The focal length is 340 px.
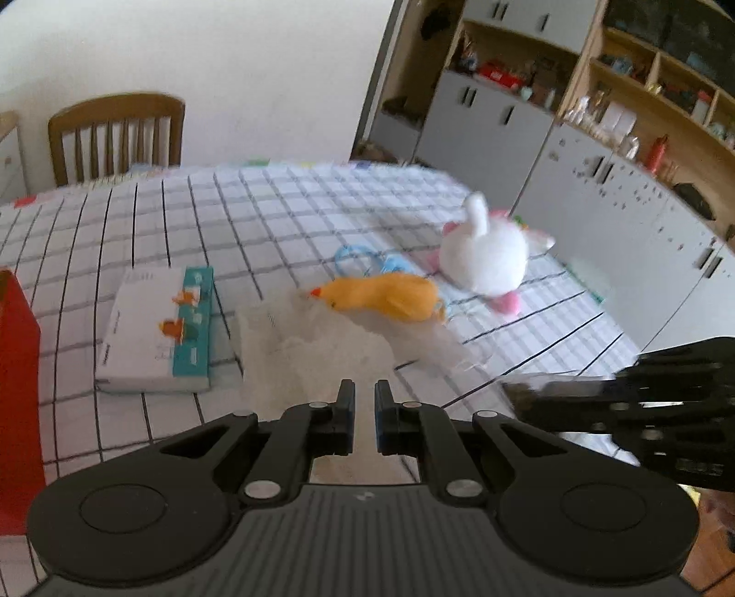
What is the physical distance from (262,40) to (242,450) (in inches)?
47.08

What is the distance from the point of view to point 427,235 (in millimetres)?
451

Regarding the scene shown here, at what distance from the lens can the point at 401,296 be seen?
0.28 m

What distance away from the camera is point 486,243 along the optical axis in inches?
12.99

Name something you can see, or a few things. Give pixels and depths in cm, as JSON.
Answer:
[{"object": "yellow plush duck", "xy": [381, 299], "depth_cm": 28.0}, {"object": "white plush bunny", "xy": [483, 257], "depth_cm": 33.3}]

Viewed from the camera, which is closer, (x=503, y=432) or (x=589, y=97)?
(x=503, y=432)

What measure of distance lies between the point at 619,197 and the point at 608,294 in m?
0.56

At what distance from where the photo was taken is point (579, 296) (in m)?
0.45

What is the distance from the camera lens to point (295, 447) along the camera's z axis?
7.7cm

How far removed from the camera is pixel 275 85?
3.194 feet

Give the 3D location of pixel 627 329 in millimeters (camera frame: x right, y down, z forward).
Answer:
(1521, 138, 1555)

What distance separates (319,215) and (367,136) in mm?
2853

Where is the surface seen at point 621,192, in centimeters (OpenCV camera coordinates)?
(141.0, -62.2, 142.1)

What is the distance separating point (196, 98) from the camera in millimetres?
853

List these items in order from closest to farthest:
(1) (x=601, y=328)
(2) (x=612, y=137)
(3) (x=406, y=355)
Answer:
(3) (x=406, y=355), (1) (x=601, y=328), (2) (x=612, y=137)

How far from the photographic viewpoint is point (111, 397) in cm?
18.4

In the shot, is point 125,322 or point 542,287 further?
point 542,287

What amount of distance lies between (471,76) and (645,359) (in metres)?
2.51
